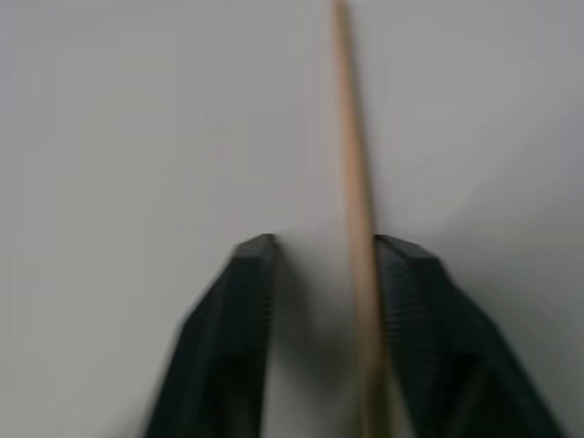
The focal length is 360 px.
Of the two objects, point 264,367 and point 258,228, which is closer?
point 264,367

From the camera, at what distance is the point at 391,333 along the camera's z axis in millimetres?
88

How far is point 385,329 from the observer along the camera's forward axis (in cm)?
9.2

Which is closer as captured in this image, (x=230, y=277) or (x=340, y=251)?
(x=230, y=277)

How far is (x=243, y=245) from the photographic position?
0.09 meters

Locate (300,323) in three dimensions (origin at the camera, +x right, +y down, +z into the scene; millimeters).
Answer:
(2, 27, 92)

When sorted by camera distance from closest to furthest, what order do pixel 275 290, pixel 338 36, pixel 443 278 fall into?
pixel 443 278 → pixel 275 290 → pixel 338 36

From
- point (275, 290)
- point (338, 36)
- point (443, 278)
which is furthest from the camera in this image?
point (338, 36)

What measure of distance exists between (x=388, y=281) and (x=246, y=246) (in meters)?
0.04

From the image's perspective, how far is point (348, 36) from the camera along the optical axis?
12.4cm

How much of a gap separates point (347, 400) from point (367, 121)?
0.257ft

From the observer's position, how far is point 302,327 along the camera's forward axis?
0.09 metres

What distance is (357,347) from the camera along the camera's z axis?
0.09m

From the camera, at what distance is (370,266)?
9.5cm

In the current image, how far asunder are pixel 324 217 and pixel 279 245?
15 mm

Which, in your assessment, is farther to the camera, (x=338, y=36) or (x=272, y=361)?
(x=338, y=36)

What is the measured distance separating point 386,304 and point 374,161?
0.135 feet

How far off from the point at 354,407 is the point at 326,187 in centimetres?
5.7

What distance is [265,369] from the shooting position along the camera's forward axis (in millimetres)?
77

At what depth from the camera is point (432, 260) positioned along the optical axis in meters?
0.08

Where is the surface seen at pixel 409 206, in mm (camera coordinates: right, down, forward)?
(33, -3, 101)

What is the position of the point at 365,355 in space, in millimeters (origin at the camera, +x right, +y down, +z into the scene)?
(18, 34, 90)
